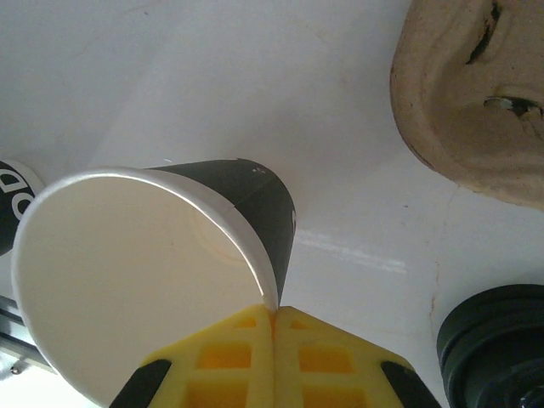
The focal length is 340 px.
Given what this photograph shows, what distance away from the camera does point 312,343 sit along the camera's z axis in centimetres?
7.0

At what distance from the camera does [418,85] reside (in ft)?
0.35

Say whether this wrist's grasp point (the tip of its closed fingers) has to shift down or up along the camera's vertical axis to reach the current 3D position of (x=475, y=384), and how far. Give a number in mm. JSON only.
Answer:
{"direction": "down", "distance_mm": 60}

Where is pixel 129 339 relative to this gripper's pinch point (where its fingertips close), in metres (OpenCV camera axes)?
(-0.056, 0.019, 0.035)

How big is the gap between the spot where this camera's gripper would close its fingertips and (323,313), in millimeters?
138

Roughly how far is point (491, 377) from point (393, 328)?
5.6cm

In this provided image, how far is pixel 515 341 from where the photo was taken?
16.9 cm

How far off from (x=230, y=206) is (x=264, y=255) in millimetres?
17

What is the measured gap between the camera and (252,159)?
0.20 meters

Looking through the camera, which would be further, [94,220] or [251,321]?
[94,220]

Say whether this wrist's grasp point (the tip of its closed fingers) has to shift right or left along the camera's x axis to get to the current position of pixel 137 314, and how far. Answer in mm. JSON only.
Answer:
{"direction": "left", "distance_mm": 56}

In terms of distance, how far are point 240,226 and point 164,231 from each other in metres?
0.09

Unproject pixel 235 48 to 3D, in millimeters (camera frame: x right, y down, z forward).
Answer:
(-19, -85, 182)

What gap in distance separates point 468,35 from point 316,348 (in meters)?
0.10

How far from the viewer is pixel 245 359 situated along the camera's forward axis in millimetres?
71

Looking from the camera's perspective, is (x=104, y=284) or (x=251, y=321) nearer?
(x=251, y=321)

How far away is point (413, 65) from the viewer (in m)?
0.10

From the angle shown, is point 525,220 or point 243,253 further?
point 525,220

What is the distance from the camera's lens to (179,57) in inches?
7.56

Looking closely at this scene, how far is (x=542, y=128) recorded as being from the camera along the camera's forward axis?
0.410ft

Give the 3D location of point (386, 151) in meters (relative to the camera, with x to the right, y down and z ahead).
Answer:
(0.062, -0.028, 0.179)

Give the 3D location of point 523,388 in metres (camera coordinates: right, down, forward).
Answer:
(0.127, 0.092, 0.166)

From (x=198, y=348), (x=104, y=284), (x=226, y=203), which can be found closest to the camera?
(x=198, y=348)

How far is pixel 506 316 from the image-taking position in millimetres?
177

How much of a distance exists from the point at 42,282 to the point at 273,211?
84mm

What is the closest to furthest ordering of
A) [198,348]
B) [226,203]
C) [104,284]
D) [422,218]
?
[198,348] < [226,203] < [104,284] < [422,218]

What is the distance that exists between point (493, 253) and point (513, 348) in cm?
4.8
